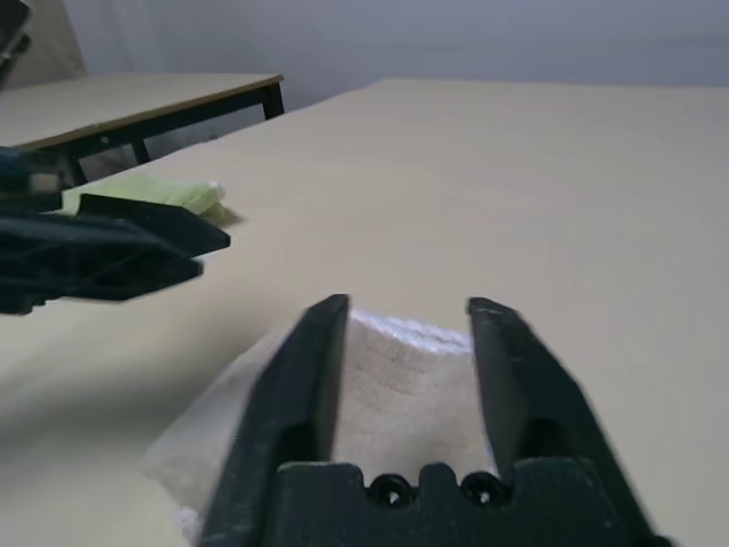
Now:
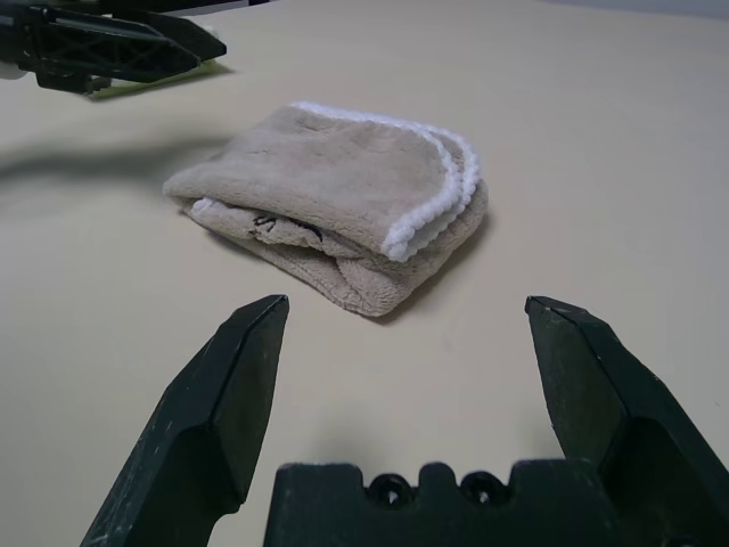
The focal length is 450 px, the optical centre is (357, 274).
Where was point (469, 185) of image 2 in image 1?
hidden
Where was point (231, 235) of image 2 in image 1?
out of view
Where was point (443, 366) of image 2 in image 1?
out of view
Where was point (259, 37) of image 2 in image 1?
[269, 163]
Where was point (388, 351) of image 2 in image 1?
out of view
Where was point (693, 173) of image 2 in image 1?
out of view
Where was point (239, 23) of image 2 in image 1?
[250, 145]
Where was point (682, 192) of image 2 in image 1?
out of view
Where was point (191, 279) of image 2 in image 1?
out of view
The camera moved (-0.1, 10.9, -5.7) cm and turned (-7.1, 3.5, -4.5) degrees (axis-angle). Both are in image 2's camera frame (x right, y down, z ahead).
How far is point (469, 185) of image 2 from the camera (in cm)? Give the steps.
Match in image 1: hidden, so can't triangulate
Depth by eye: about 23.7 cm
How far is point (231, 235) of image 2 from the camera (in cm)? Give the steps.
Match in image 1: out of view, so can't triangulate
Depth by eye: about 23.8 cm
